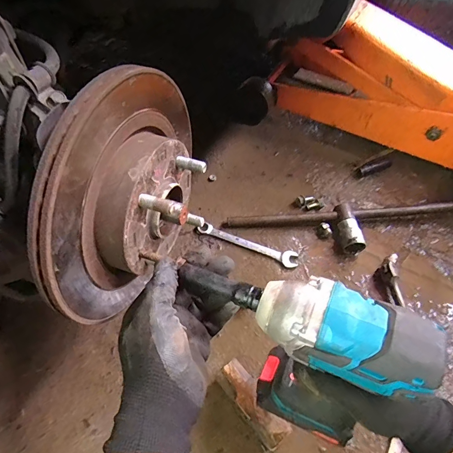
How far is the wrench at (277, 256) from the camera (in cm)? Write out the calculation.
Opposite edges: (196, 229), (297, 263)
Physical size parallel to the image plane: about 20.7 cm
Apparent size = sqrt((297 - 196)^2 + (263 - 229)^2) = 107 px
Focal length: about 350 px
Distance = focal length * physical size / apparent size = 350 * 20.7 / 107 = 67.7 cm
